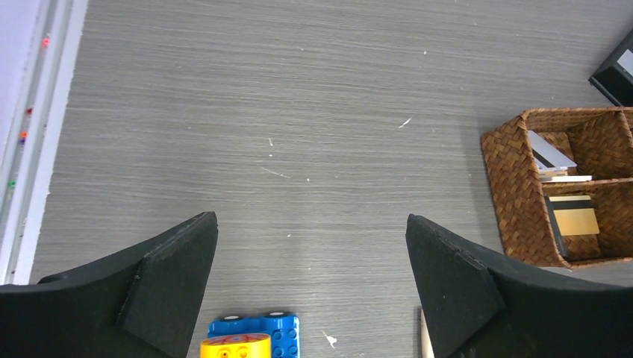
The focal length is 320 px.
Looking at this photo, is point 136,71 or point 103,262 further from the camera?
point 136,71

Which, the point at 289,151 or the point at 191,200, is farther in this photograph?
the point at 289,151

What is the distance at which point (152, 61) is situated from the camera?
0.411 metres

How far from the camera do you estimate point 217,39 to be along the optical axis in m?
0.432

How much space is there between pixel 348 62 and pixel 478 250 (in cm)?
40.4

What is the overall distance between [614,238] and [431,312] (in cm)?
46.9

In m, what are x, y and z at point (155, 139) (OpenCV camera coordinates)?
(-0.194, -0.049, 0.388)

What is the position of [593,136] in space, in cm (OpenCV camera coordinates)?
(38.6, -6.1, 44.3)

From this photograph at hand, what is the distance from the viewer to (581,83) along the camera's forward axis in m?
0.513

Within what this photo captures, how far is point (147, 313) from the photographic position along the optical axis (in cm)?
8.8

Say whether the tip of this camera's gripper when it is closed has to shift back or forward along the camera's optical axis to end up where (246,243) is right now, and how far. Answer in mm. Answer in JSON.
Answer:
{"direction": "forward", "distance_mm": 226}

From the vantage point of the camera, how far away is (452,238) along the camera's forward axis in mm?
109

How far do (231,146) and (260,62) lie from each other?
126mm

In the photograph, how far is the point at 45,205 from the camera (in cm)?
35.2

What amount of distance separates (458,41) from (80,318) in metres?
0.561

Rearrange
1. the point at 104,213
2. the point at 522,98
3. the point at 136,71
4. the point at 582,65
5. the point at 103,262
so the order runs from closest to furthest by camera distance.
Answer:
the point at 103,262, the point at 104,213, the point at 136,71, the point at 522,98, the point at 582,65

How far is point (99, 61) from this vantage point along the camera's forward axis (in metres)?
0.400

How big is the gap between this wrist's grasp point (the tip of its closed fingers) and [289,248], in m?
0.242

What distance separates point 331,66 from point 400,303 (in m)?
0.324

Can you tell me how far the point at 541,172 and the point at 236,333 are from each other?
0.403 meters

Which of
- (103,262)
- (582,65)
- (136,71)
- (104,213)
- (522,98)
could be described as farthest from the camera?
(582,65)

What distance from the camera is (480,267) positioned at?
0.276 ft

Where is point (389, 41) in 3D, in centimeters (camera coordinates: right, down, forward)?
(10.8, -20.5, 47.5)

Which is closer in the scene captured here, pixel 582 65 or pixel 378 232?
pixel 378 232

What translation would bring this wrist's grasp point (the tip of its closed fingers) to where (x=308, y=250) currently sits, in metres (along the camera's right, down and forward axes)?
(-0.006, 0.066, 0.235)

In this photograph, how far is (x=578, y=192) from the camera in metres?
0.456

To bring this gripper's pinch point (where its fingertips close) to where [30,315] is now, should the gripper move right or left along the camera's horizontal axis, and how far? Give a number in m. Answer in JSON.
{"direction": "left", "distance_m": 0.044}
